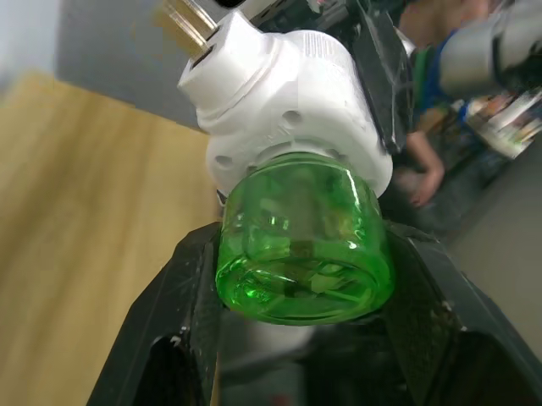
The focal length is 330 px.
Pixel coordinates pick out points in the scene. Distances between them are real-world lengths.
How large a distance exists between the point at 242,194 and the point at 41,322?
11.36 inches

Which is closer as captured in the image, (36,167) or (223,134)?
(223,134)

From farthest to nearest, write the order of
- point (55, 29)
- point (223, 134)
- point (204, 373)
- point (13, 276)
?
point (55, 29), point (13, 276), point (223, 134), point (204, 373)

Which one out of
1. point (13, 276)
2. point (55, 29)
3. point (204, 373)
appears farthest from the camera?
point (55, 29)

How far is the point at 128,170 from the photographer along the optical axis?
1.418 feet

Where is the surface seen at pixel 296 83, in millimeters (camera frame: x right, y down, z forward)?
(7, -31, 86)

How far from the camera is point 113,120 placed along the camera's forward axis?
482 millimetres

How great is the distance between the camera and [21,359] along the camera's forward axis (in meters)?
0.26

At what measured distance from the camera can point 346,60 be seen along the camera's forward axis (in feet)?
0.32

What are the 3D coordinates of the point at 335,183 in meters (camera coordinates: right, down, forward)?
(0.016, -0.004, 0.080)

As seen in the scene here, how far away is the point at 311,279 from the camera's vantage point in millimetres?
75

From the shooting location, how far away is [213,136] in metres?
0.10

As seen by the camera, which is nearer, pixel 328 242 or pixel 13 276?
pixel 328 242

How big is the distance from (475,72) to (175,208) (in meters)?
0.35

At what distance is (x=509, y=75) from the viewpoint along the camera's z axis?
0.24 m

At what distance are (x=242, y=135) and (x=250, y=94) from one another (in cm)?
1.1

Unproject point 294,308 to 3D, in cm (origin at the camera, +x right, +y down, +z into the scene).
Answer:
(0.6, 2.6, 8.3)

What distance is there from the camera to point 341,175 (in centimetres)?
8.1

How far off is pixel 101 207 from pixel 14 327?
146mm

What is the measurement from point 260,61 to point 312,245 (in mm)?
50

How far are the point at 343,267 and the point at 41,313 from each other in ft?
1.02

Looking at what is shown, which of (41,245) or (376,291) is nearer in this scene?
(376,291)

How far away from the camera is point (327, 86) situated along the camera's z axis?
0.09 meters
